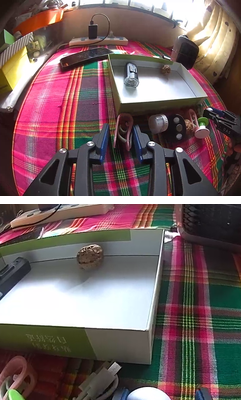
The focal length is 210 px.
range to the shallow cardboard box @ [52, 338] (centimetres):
13.6
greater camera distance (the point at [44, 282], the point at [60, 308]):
point at [44, 282]
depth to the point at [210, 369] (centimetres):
12.7
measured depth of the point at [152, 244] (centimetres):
23.0
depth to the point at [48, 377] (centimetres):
14.2
